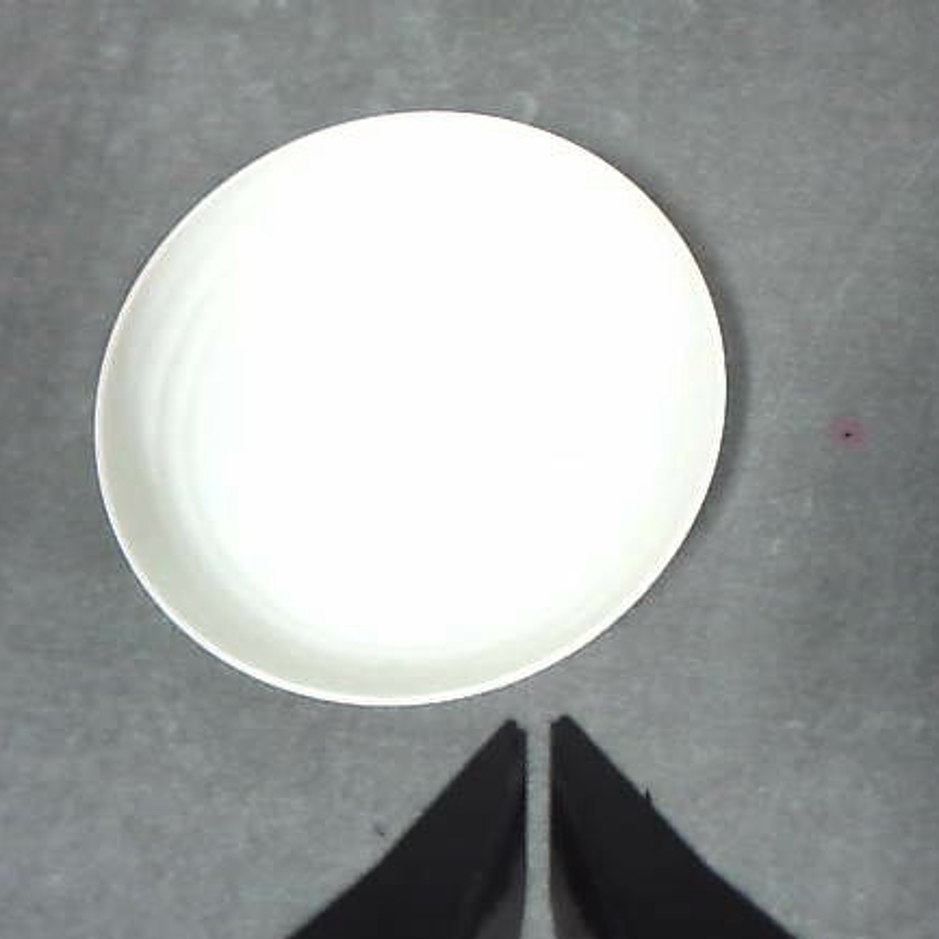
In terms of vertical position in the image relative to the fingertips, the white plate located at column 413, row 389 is further up.
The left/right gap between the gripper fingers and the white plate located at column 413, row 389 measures 4.2 centimeters left.
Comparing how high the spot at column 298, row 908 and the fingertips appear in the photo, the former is lower.
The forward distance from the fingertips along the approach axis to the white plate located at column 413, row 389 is 22.4 centimeters.
